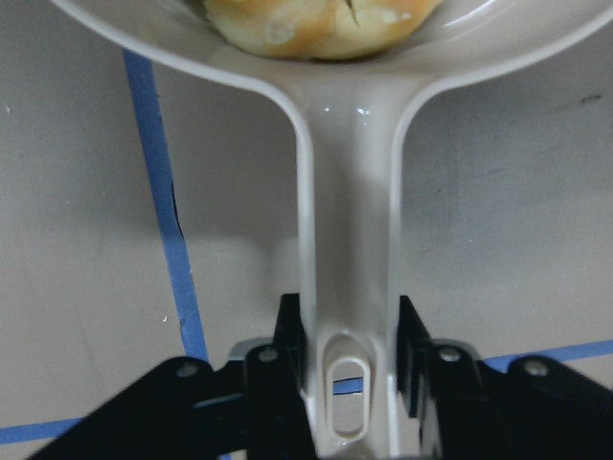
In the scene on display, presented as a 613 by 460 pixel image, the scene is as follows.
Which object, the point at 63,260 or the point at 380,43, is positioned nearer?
the point at 380,43

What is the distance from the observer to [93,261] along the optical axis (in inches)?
7.87

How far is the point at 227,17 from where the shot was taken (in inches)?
5.61

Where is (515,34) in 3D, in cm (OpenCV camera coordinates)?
(6.6, -6.3, 14.3)

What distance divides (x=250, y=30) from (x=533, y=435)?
13.6 cm

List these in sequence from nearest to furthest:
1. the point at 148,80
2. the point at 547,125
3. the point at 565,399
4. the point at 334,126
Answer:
the point at 565,399 → the point at 334,126 → the point at 148,80 → the point at 547,125

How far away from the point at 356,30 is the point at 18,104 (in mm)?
141

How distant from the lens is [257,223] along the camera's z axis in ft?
0.671

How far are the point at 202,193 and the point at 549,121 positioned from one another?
0.165 m

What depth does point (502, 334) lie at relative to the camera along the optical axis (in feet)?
0.764

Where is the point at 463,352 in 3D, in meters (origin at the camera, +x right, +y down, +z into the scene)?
(0.037, 0.030, 0.109)

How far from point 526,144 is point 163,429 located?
0.647 ft

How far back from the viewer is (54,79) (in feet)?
0.593

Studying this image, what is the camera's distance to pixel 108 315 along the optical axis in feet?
0.679

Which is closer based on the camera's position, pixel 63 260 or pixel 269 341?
pixel 269 341

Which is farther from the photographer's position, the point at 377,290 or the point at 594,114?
the point at 594,114

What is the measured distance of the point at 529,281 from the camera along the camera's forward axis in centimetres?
22.7

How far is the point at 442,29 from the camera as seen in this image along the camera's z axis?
6.37 inches

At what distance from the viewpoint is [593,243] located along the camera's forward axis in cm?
22.7

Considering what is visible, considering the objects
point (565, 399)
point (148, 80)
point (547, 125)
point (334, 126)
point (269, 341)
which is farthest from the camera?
point (547, 125)

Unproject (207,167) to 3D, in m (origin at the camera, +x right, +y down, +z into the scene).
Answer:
(-0.046, -0.027, 0.196)

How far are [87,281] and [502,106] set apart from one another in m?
0.207
